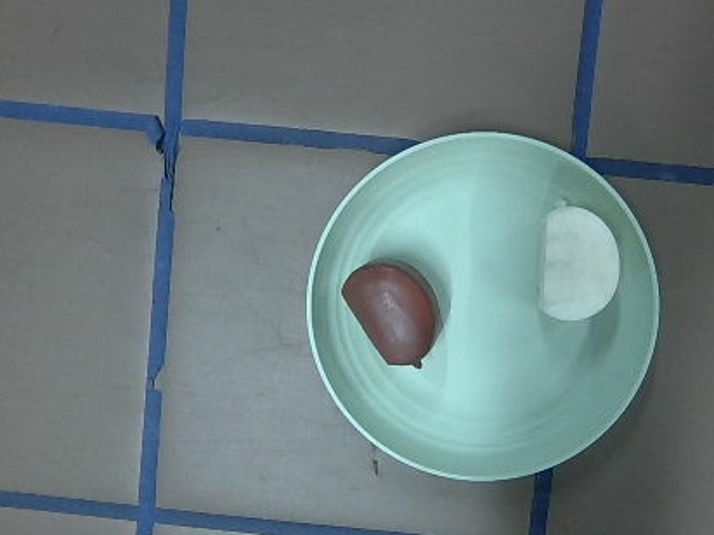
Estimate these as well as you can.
- How far does the point at column 425, row 286 sit from the point at column 158, row 179?
[1] 0.088 m
[2] 0.173 m
- 2
- How far back from the lens is the point at column 633, row 496?
[1] 0.311 m
[2] 0.203 m
[3] 0.476 m
[4] 0.730 m
- 3
- Estimate how far from the lens the point at column 425, row 286 is.
[1] 0.674 m
[2] 1.005 m
[3] 0.452 m
[4] 0.303 m
- 3
- What's the depth of the point at column 276, row 87 in this frame?
[1] 0.969 m
[2] 1.958 m
[3] 0.237 m
[4] 0.479 m
- 4
- Work out how far the point at column 326, row 94 is from the point at column 292, row 385.
[1] 0.289 m
[2] 0.176 m
- 2
